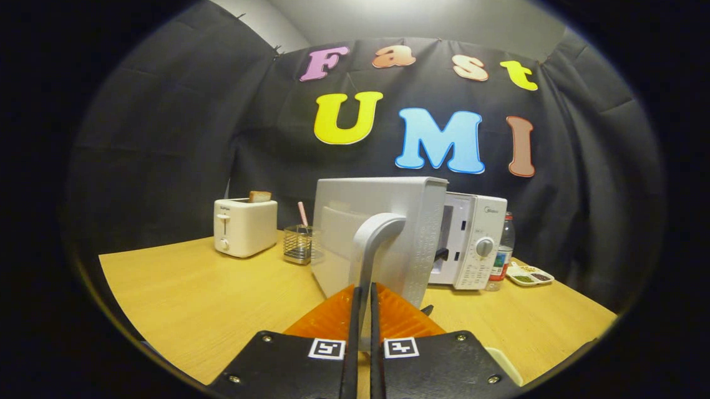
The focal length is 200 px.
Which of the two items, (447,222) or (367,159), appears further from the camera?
(367,159)

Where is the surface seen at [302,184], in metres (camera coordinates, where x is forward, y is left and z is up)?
(0.840, 0.222, 0.074)

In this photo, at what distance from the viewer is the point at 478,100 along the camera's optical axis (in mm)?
652

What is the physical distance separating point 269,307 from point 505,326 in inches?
15.82

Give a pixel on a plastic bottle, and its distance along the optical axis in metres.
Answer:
(503,253), 0.337 metres

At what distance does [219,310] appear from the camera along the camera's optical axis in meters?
0.222

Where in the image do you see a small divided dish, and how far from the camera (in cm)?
(529,276), 36.6 cm

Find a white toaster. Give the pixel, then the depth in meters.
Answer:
(245, 227), 0.460 meters

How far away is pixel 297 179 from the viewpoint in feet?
2.776

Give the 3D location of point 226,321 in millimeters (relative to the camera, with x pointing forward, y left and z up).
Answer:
(200, 193, -201)

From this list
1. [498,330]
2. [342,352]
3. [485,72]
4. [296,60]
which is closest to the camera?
[342,352]

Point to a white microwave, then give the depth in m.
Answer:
[470, 247], 0.334 m

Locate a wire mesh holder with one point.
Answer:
[299,244]

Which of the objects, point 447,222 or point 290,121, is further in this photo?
point 290,121

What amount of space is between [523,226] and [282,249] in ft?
2.887

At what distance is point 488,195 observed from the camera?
0.642 metres

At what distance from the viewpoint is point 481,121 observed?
2.108ft

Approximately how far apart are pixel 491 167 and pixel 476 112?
271 mm

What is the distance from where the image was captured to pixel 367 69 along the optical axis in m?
0.812

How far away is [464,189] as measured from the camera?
0.667 metres

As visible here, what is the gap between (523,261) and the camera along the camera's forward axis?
58.8 centimetres

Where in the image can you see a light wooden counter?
(198,297)

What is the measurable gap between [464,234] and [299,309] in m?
0.339
